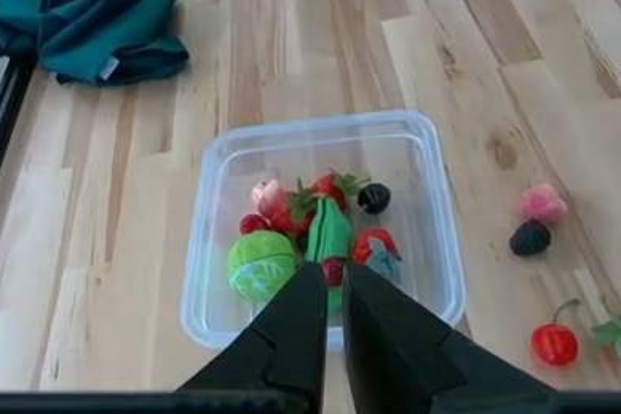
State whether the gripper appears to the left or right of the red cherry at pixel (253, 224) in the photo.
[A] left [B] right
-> [B] right
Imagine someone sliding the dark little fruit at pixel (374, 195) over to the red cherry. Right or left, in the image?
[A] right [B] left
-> [B] left
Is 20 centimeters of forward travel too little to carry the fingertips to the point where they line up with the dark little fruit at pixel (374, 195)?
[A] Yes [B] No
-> [A] Yes
